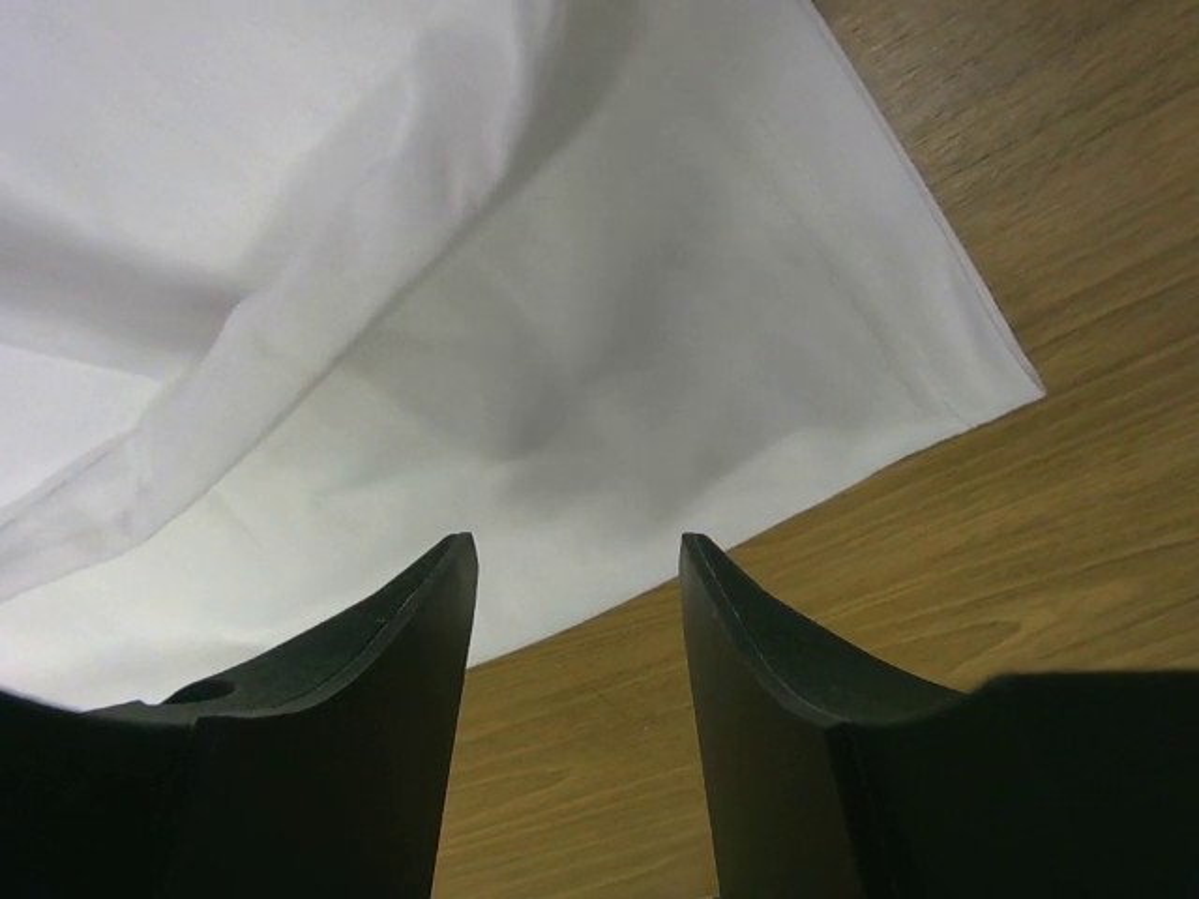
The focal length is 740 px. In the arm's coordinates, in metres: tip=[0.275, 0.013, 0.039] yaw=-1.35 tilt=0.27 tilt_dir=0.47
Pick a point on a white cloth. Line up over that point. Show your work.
White cloth: at (626, 253)
Where the gripper would land: (586, 468)
Error right in the image ≈ 0.009 m
Error up in the image ≈ 0.052 m
Image right, in the arm's axes = (cos(yaw), sin(yaw)) = (cos(-1.35), sin(-1.35)) = (0.219, -0.976)
Image up, in the arm's axes = (-sin(yaw), cos(yaw)) = (0.976, 0.219)
Move = error right · image right + error up · image up = 0.009 · (0.219, -0.976) + 0.052 · (0.976, 0.219) = (0.053, 0.003) m
New position = tip + move = (0.275, 0.013) + (0.053, 0.003) = (0.328, 0.016) m
Length of the move = √(0.053² + 0.003²) = 0.053 m
Lined up to begin with (within 0.02 m)? 0.053 ≥ 0.02, so no
